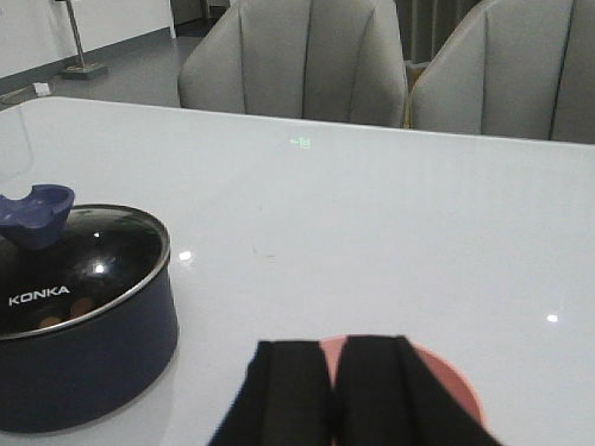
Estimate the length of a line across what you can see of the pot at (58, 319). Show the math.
Real span: about 16.7 cm
Edges: (59, 186), (59, 428)
Span in the image = 428 - 186 = 242 px
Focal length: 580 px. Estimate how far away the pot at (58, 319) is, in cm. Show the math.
Depth = focal length * real span / span in the image = 580 * 16.7 / 242 = 40.0 cm
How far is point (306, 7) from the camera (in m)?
1.231
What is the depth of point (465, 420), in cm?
8.6
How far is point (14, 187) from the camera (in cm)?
77.4
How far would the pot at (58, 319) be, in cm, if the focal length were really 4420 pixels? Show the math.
Depth = focal length * real span / span in the image = 4420 * 16.7 / 242 = 305.0 cm
